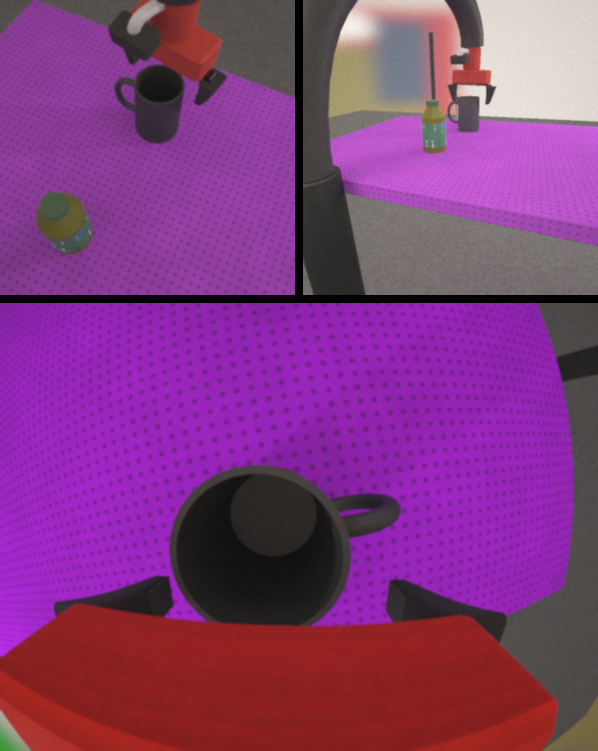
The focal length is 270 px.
> Quick one: how much further out is the spot at pixel column 580, row 557 than the spot at pixel column 245, row 324? Answer in a sentence.
Measured from the camera, the spot at pixel column 580, row 557 sits behind the spot at pixel column 245, row 324 by 39.2 inches.
> Measure the spot at pixel column 151, row 488 to the mug seen at column 267, row 544, straight line. Reply in plain English.
Straight-line distance, the spot at pixel column 151, row 488 to the mug seen at column 267, row 544: 4.1 inches.
> Where along the depth axis is the mug seen at column 267, row 544, counting from the camera? Answer in a sentence.
From the viewpoint of this photo, the mug seen at column 267, row 544 is 8.0 inches away.
> Depth reading at the spot at pixel column 531, row 520? Answer in a sentence.
The distance between the lens and the spot at pixel column 531, row 520 is 8.3 inches.
> Let me know the depth of the spot at pixel column 151, row 488. Answer in a sentence.
The distance from the camera to the spot at pixel column 151, row 488 comes out to 7.6 inches.
> distance the spot at pixel column 245, row 324 and the spot at pixel column 140, row 522
Answer in a sentence.
The segment joining the spot at pixel column 245, row 324 and the spot at pixel column 140, row 522 has a length of 7.1 inches.
> How far are the spot at pixel column 136, row 352 and the spot at pixel column 531, row 520 from each other? Answer in a sentence.
The vector from the spot at pixel column 136, row 352 to the spot at pixel column 531, row 520 has a length of 16.1 inches.
> Give me the range from the camera to the spot at pixel column 308, row 362. Answer in a sentence.
The spot at pixel column 308, row 362 is at a depth of 7.0 inches.
